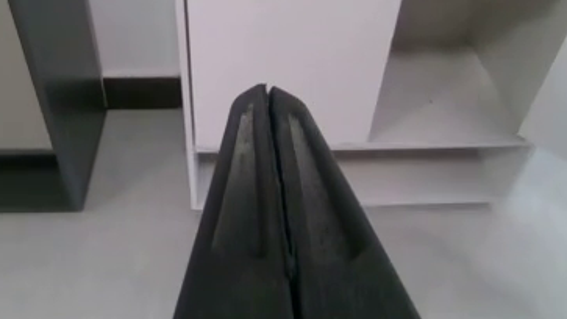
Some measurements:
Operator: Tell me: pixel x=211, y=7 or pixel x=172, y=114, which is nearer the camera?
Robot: Pixel x=211, y=7.
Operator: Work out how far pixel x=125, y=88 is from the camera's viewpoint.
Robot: 0.923 m.
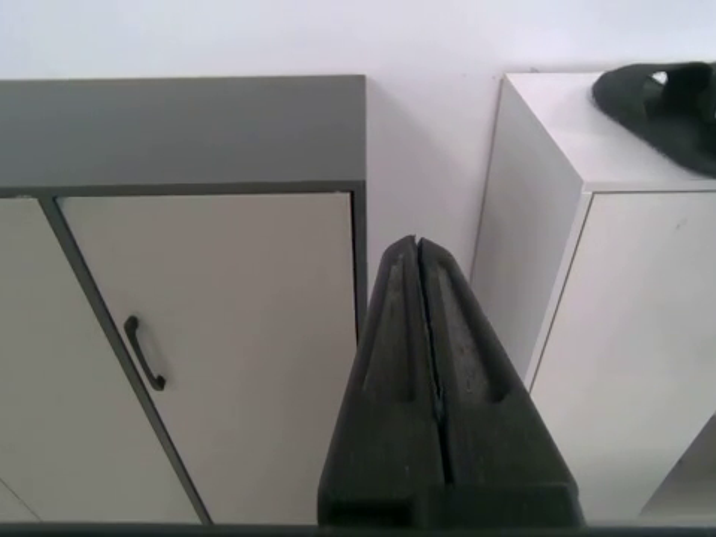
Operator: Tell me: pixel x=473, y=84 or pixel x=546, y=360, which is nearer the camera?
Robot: Pixel x=546, y=360.
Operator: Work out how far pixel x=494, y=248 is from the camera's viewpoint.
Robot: 0.649 m.
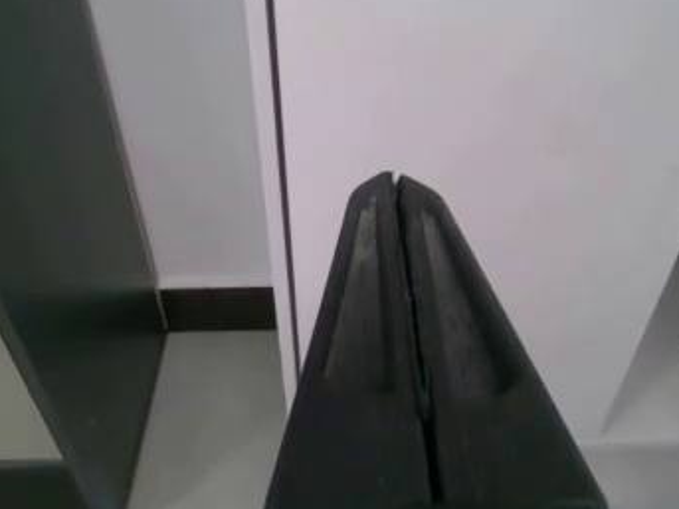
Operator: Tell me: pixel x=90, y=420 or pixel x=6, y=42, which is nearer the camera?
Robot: Pixel x=6, y=42.
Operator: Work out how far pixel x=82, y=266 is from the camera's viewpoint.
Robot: 0.547 m.
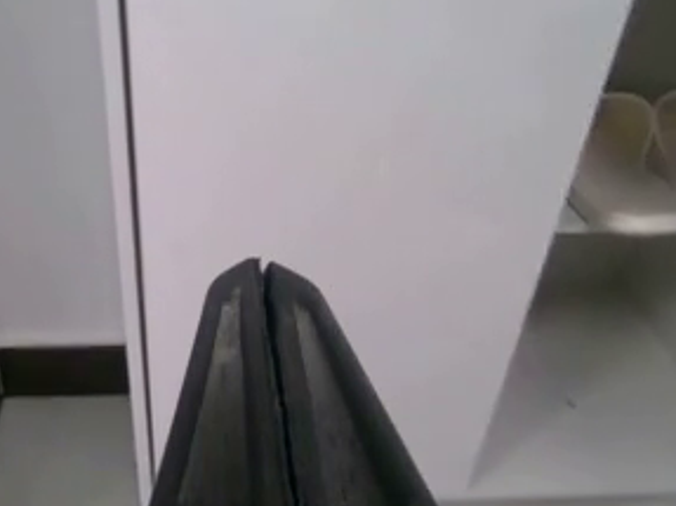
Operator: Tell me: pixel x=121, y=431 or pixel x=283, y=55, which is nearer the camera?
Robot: Pixel x=283, y=55.
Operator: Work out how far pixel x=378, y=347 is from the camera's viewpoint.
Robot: 0.510 m.
